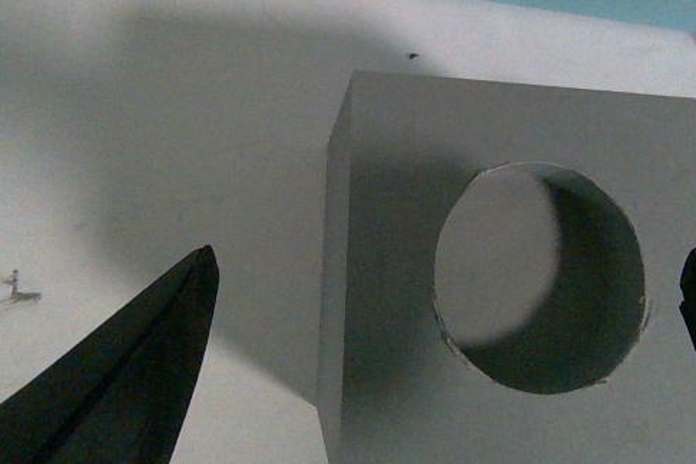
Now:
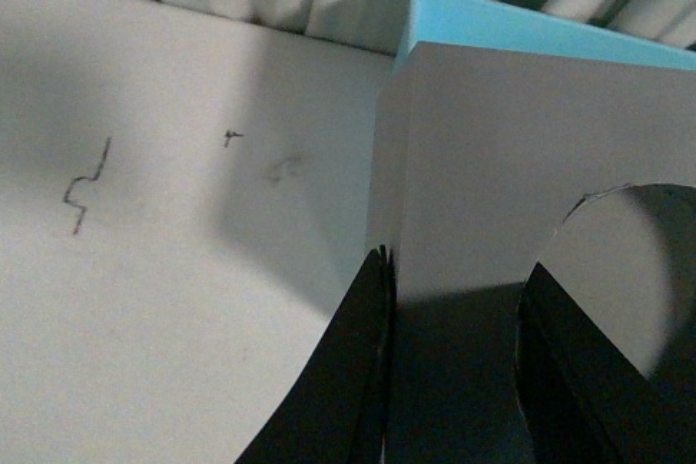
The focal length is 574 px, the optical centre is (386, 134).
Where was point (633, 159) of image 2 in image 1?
moved
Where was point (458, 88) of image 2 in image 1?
moved
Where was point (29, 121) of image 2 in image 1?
out of view
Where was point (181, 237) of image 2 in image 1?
out of view
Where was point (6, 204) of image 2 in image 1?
out of view
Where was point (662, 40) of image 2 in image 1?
out of view
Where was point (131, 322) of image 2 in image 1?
out of view
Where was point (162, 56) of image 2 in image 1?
out of view
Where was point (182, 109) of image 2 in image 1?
out of view
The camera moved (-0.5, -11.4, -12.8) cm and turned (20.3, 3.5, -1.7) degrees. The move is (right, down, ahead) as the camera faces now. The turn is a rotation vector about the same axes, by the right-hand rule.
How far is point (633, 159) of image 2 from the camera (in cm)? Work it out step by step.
In image 1: it moved, so can't triangulate
Depth by eye ≈ 9.2 cm
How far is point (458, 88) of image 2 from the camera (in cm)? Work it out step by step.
In image 1: it moved, so can't triangulate
Depth by eye ≈ 9.0 cm
